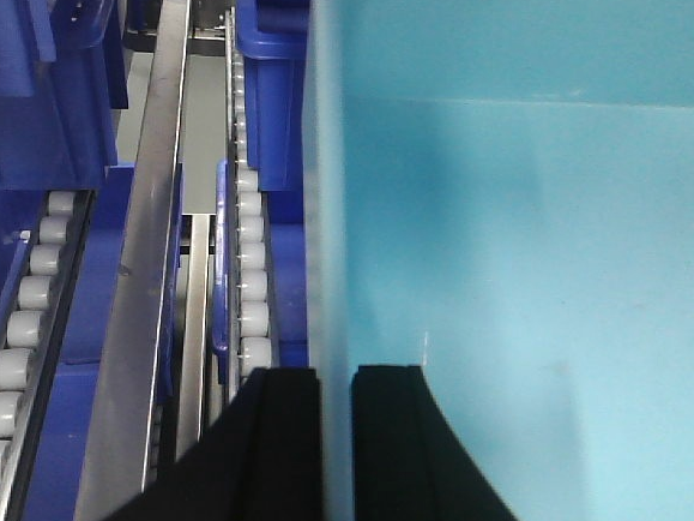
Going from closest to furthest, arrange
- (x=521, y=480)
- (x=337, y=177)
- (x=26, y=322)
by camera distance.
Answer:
(x=337, y=177)
(x=521, y=480)
(x=26, y=322)

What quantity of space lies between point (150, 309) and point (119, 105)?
0.286 m

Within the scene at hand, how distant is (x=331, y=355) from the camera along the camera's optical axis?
10.9 cm

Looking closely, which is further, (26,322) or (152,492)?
(26,322)

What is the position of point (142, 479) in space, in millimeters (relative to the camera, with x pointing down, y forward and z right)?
(133, 366, -125)

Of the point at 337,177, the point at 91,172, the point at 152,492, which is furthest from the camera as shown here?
the point at 91,172

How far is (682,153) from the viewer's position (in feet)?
0.753

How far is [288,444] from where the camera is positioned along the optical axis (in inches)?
3.63

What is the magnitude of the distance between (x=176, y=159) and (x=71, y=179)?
0.321 ft

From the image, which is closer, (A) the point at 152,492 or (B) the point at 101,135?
(A) the point at 152,492

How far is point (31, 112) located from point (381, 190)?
1.276 feet

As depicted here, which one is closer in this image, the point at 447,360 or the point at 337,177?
the point at 337,177

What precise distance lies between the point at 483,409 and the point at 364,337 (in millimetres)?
49

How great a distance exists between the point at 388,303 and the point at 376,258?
0.018 meters

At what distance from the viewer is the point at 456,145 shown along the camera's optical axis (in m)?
0.231

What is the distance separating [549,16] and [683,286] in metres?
0.109

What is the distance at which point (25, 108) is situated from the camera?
486 millimetres

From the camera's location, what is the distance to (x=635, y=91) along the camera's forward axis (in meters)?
0.234

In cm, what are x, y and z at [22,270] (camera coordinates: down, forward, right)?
(0.9, 50.5, -27.9)

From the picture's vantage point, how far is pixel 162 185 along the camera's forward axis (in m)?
0.551

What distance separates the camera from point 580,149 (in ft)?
0.736

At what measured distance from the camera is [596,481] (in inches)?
8.17

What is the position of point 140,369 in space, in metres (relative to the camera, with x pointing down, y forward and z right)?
(0.075, 0.411, -0.143)
